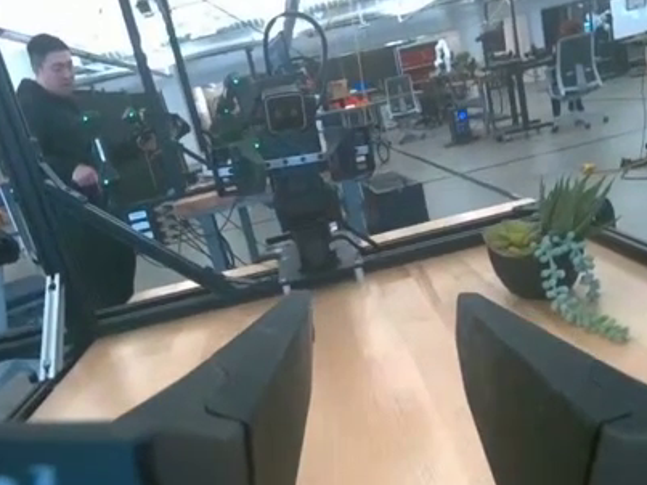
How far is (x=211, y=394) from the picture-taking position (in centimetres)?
6.6

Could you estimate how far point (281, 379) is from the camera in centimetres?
7.2

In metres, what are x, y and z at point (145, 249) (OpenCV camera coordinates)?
(-0.244, 0.010, 0.726)

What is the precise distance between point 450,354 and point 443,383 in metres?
0.046

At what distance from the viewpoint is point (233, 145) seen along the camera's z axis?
588 mm

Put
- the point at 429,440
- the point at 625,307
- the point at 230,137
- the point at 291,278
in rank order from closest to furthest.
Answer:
1. the point at 429,440
2. the point at 625,307
3. the point at 230,137
4. the point at 291,278

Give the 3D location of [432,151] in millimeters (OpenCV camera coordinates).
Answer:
(912, -756, 4321)

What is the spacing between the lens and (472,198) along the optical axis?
132.36 inches

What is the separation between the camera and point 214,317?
72.8cm

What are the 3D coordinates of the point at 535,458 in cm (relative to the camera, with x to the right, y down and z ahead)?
(3.1, 3.1, 7.5)

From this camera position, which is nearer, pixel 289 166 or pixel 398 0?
pixel 289 166

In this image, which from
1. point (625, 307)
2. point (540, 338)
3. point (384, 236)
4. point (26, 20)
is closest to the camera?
point (540, 338)

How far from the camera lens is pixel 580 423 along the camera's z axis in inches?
2.47

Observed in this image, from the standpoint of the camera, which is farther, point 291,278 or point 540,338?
point 291,278

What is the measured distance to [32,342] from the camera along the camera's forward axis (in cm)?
74.6

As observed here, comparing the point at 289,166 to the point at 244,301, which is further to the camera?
the point at 244,301

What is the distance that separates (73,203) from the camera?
0.707m

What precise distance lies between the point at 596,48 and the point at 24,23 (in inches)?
168.62

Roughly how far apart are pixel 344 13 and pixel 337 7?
0.228 feet

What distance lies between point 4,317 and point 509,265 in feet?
8.215

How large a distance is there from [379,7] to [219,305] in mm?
3914

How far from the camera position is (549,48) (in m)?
4.202

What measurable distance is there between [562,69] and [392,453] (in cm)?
459.2
